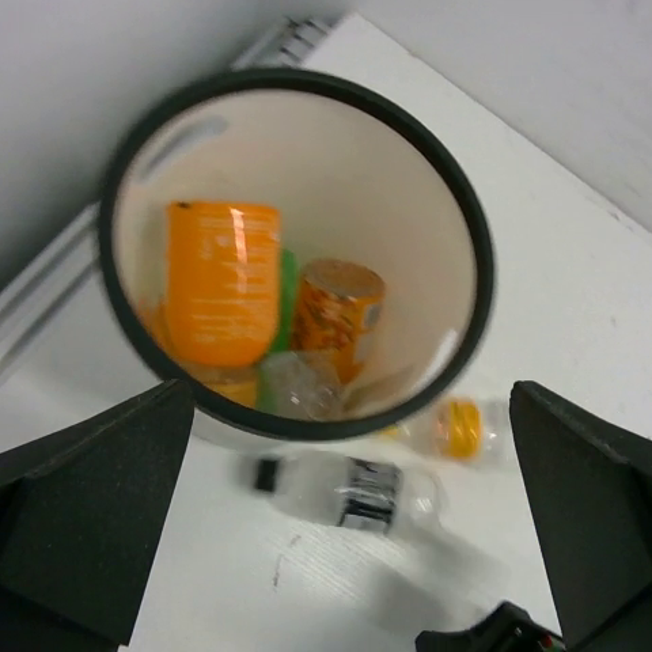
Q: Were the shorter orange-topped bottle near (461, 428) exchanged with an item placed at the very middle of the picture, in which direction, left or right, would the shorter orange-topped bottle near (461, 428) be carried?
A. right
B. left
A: B
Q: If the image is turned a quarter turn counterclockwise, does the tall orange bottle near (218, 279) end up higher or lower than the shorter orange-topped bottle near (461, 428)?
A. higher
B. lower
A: B
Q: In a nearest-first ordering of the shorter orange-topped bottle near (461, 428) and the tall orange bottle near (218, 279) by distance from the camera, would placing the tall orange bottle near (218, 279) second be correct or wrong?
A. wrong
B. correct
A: A
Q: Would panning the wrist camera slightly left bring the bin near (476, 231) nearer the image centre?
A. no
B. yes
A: A
